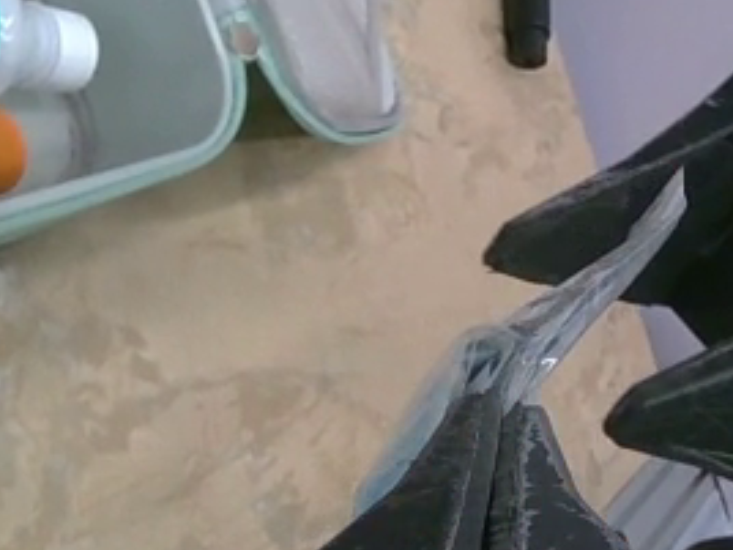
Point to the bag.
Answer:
(553, 305)

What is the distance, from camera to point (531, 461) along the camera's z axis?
0.11 metres

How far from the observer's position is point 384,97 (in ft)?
1.80

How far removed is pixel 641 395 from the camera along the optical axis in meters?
0.21

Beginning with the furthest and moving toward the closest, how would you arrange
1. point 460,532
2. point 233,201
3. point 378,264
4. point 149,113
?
point 378,264, point 233,201, point 149,113, point 460,532

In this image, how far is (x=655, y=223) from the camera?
24.5 centimetres

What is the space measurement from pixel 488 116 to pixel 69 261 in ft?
1.15

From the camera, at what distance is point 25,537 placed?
1.233 ft

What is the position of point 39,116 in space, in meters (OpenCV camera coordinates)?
(-0.113, -0.056, 0.400)

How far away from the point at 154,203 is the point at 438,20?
0.28 metres

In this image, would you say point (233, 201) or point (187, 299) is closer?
point (187, 299)

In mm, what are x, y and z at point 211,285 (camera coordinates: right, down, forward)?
(-63, 4, 467)

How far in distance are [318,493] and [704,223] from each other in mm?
262

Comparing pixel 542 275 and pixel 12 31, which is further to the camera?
pixel 12 31

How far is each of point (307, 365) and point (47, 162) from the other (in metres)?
0.15

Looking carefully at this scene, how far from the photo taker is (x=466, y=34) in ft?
2.29

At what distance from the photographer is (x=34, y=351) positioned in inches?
15.52

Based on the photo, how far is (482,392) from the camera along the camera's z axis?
14.1 cm
